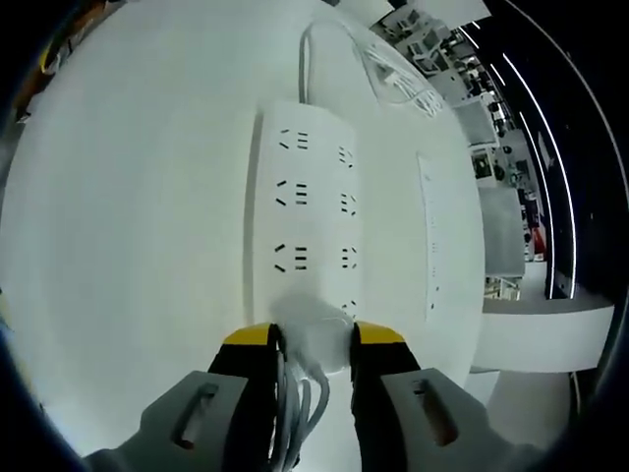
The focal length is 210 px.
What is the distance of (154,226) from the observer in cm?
11.5

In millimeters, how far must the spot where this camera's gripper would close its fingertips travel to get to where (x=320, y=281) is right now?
28

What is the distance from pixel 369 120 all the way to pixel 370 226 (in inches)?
6.02

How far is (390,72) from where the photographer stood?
10.86 inches

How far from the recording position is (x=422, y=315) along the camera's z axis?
0.283 metres

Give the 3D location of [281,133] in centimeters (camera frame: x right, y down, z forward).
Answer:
(-2.5, -8.0, 14.9)

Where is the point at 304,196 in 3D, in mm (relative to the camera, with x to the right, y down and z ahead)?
(-7, -27, 145)

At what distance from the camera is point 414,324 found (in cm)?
26.9

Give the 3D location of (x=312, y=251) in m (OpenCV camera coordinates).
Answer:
(-0.001, 0.011, 0.143)

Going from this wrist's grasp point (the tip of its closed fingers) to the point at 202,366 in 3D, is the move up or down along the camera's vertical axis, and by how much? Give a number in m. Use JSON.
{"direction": "down", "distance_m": 0.046}

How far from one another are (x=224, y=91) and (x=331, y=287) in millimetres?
196

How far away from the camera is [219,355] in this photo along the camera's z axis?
0.073 m

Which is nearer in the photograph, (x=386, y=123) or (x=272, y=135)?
(x=272, y=135)

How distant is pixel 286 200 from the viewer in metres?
0.140

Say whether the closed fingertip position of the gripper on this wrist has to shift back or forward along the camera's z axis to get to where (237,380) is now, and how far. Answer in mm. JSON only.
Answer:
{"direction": "back", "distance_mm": 69}

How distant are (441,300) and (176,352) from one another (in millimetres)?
415

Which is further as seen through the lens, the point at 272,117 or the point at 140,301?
the point at 272,117

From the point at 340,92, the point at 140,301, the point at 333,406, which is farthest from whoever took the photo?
the point at 340,92

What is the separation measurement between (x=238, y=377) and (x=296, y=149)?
5.79 inches

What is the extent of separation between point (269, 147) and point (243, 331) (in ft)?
0.420

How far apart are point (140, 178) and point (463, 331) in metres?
0.730

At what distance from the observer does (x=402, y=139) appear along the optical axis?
0.967ft

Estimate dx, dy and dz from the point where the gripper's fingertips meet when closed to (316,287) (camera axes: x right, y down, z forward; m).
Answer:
(-0.009, -0.018, 0.014)

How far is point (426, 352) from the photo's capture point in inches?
11.64

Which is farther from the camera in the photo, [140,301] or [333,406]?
[333,406]

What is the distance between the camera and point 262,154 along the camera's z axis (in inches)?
5.90

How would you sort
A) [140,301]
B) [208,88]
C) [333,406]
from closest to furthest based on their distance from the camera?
[140,301], [208,88], [333,406]
